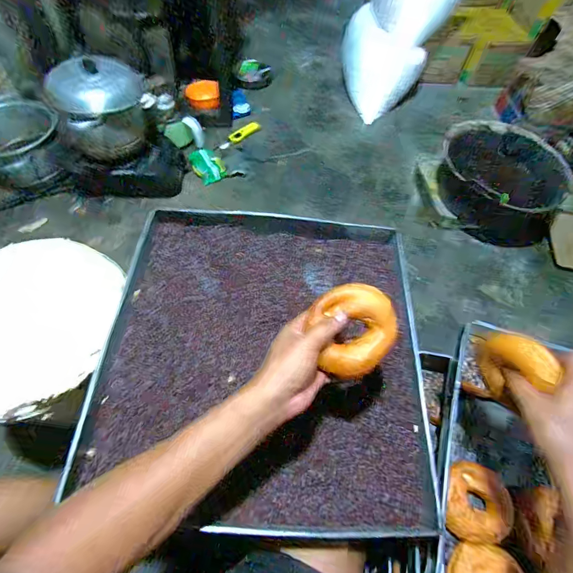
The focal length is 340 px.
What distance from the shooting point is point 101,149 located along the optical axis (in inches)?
39.46

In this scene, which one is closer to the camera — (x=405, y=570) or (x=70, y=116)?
(x=405, y=570)

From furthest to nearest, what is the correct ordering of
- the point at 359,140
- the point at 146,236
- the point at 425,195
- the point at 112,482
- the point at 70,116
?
the point at 359,140
the point at 425,195
the point at 70,116
the point at 146,236
the point at 112,482

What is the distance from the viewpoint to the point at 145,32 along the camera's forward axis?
1159 mm

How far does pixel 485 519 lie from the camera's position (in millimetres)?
457

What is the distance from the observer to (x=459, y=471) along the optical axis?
19.34 inches

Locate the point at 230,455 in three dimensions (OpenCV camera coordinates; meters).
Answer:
(-0.053, 0.161, 0.325)

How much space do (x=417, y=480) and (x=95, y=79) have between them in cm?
116.6

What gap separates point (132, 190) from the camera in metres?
1.149

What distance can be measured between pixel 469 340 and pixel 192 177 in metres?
1.118

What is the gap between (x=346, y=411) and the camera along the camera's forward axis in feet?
1.589

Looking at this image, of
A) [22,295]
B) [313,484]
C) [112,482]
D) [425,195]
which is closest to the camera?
[112,482]

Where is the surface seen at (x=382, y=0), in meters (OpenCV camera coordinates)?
(0.466, -1.396, 1.663)

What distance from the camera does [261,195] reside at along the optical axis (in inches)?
55.34

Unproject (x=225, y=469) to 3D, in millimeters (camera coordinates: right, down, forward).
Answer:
(-58, 174, 323)

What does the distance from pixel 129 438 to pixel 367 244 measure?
49.7 centimetres

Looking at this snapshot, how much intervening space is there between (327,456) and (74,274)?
615mm

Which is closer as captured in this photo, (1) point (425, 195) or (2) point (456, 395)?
(2) point (456, 395)

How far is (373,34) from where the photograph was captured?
1.757 meters

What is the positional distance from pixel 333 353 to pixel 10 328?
2.017 feet

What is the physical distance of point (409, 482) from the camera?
0.453 metres

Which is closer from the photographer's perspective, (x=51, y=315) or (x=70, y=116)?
(x=51, y=315)

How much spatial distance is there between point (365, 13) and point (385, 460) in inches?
81.76
